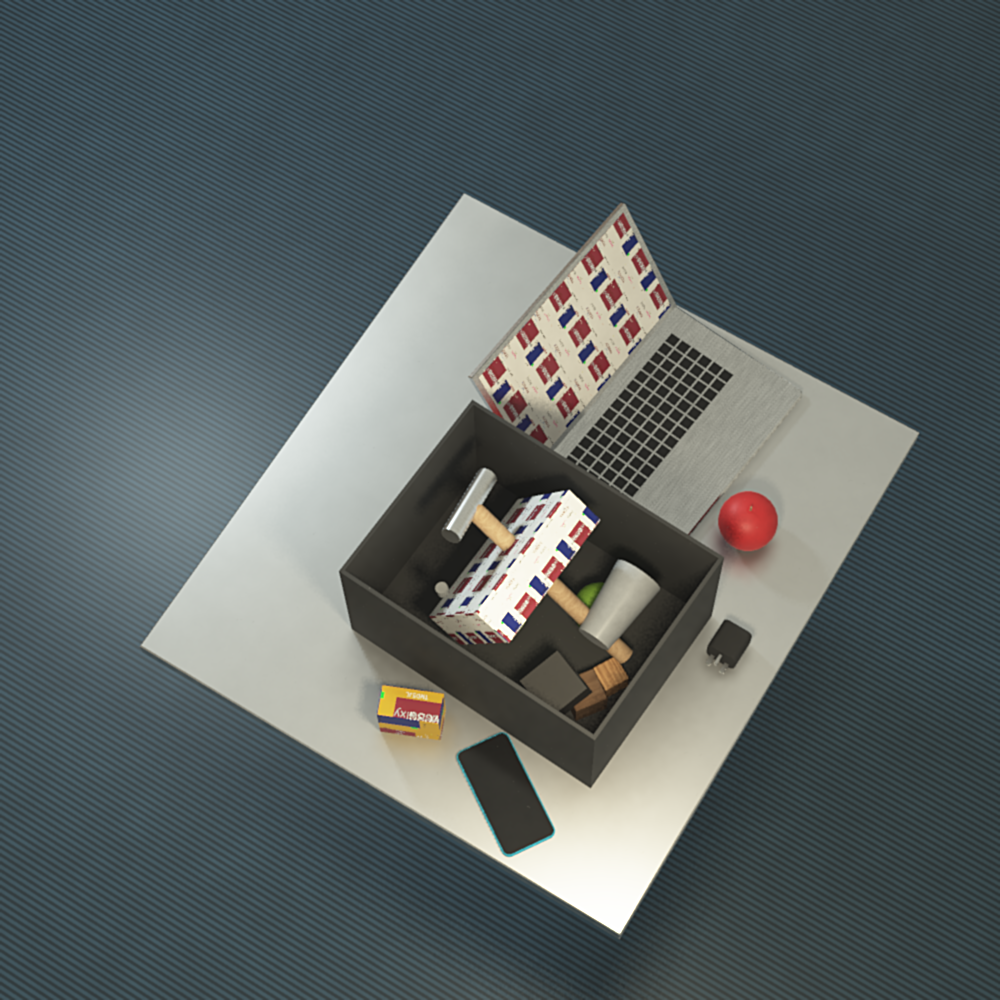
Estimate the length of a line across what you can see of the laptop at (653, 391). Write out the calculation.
Physical span ≈ 38.8 cm
Edges: (541, 293), (742, 469)
Span in pixels = √((742 - 541)² + (469 - 293)²) = 267 px
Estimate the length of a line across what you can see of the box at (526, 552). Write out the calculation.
Physical span ≈ 25.3 cm
Edges: (459, 642), (572, 493)
Span in pixels = √((572 - 459)² + (642 - 493)²) = 187 px
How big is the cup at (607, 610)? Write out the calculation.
Physical span ≈ 11.4 cm
Edges: (586, 637), (641, 571)
Span in pixels = √((641 - 586)² + (637 - 571)²) = 86 px
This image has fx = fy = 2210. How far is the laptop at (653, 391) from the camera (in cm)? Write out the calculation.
Distance = focal length · physical span / span in pixels = 2210 · 38.8 / 267 = 321.2 cm
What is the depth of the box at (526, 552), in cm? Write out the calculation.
Distance = focal length · physical span / span in pixels = 2210 · 25.3 / 187 = 299.0 cm
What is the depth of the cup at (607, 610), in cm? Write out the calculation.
Distance = focal length · physical span / span in pixels = 2210 · 11.4 / 86 = 293.0 cm
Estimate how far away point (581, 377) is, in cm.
315.1
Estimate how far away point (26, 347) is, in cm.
409.8
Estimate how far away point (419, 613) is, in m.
3.073
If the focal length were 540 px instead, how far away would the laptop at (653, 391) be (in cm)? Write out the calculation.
Distance = focal length · physical span / span in pixels = 540 · 38.8 / 267 = 78.5 cm
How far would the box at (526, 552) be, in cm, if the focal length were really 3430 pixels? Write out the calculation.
Distance = focal length · physical span / span in pixels = 3430 · 25.3 / 187 = 464.1 cm
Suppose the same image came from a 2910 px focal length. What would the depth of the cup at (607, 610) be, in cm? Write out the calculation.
Distance = focal length · physical span / span in pixels = 2910 · 11.4 / 86 = 385.7 cm
